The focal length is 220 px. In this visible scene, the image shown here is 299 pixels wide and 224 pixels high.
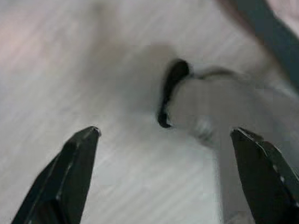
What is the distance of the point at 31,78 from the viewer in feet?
2.00

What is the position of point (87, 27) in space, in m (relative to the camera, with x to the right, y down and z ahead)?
(-0.163, -0.223, 0.580)

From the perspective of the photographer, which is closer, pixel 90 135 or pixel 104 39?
pixel 90 135

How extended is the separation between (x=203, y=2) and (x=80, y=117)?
0.45 m

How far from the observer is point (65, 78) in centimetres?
60.7

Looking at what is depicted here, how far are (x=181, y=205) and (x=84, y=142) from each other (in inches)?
26.56

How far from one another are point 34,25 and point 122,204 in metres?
0.57

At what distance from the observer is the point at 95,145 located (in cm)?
10.9

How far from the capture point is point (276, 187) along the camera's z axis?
0.07 meters

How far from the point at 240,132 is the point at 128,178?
60.0 centimetres

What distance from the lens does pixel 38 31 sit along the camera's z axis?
1.917 ft

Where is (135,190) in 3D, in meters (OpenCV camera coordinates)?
(-0.043, 0.234, 0.676)

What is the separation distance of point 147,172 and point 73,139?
60.1cm

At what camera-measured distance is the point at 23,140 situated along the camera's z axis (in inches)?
25.03

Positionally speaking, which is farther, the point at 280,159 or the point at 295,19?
the point at 295,19

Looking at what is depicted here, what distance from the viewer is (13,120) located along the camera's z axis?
62.7 centimetres

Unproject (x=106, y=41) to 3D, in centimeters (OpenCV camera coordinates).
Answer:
(-11.5, -18.7, 58.7)

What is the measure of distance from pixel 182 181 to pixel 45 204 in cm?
64.7

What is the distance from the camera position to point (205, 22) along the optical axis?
1.903 feet

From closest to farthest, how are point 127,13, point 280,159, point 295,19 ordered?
point 280,159
point 295,19
point 127,13

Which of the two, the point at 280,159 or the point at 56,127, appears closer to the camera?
the point at 280,159

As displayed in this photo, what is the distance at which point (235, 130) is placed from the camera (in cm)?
11.2

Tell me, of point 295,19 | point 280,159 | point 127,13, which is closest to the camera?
point 280,159
